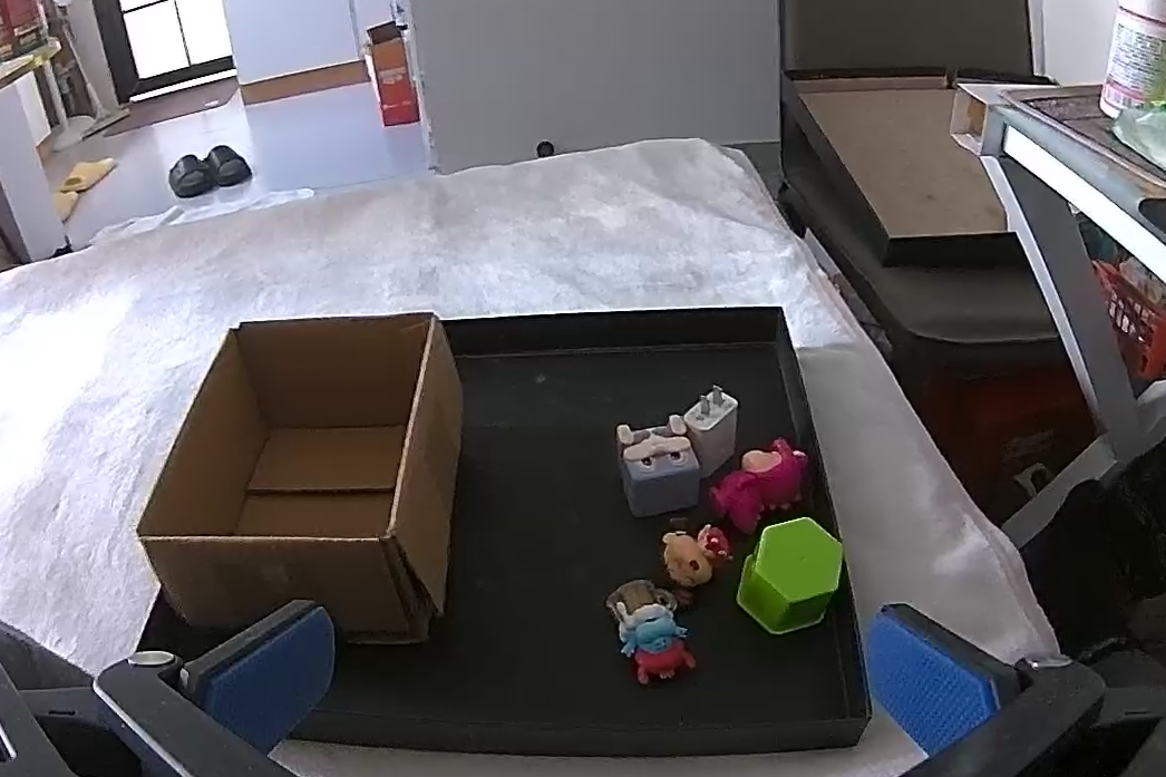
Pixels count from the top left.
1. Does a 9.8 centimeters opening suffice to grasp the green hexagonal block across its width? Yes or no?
Yes
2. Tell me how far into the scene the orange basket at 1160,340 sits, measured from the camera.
I'd estimate 56.8 centimeters.
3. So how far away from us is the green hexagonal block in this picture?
Approximately 41.1 centimeters.
